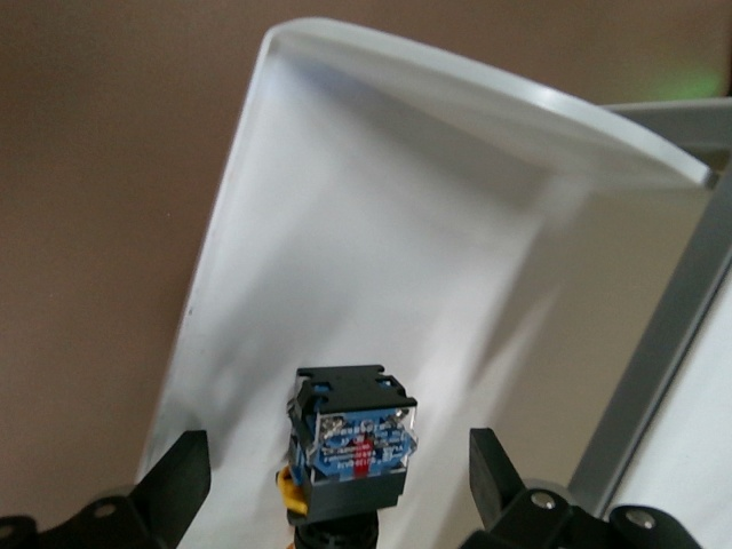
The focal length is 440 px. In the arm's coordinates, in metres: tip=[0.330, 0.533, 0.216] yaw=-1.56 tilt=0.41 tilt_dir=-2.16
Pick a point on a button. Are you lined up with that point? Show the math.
Button: pixel (352, 444)
Spot straight below the gripper: (339, 437)
Offset right in the picture ≈ -0.003 m
Offset up in the picture ≈ 0.016 m
Picture right, in the arm's axes = (cos(yaw), sin(yaw)) = (cos(-1.56), sin(-1.56)) = (0.011, -1.000)
Picture up, in the arm's axes = (-sin(yaw), cos(yaw)) = (1.000, 0.011)
Move = offset right × picture right + offset up × picture up = -0.003 × (0.011, -1.000) + 0.016 × (1.000, 0.011) = (0.016, 0.003) m
Goal = tip + move = (0.330, 0.533) + (0.016, 0.003) = (0.346, 0.536) m
Length of the move = √(0.016² + 0.003²) = 0.016 m
Lined up (within 0.02 m)? 0.016 < 0.02, so yes
